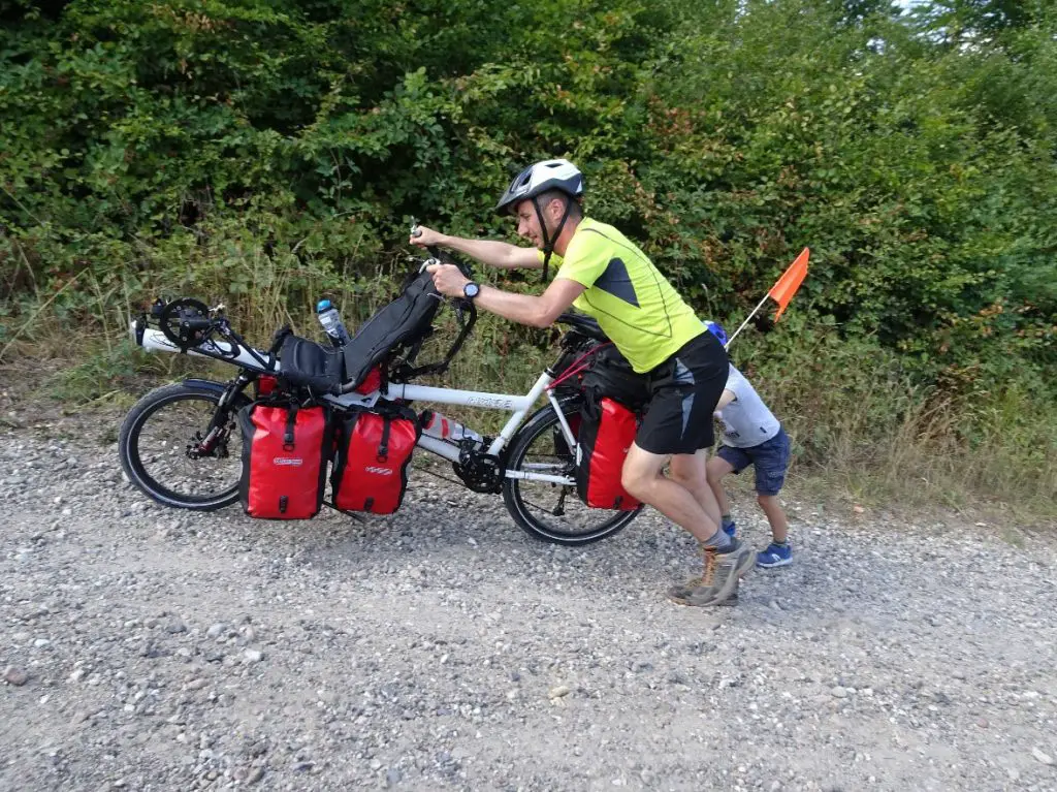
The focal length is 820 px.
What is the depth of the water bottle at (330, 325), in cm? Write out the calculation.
Opposite edges: (320, 299), (341, 345)
Physical size: about 25.7 cm
Size in pixels = sqrt((341 - 320)^2 + (345 - 299)^2) = 51 px
Depth = focal length * physical size / size in pixels = 820 * 25.7 / 51 = 413.2 cm
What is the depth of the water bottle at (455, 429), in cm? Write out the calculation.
Opposite edges: (422, 420), (483, 441)
Physical size: about 34.5 cm
Size in pixels = sqrt((483 - 422)^2 + (441 - 420)^2) = 65 px
Depth = focal length * physical size / size in pixels = 820 * 34.5 / 65 = 435.2 cm
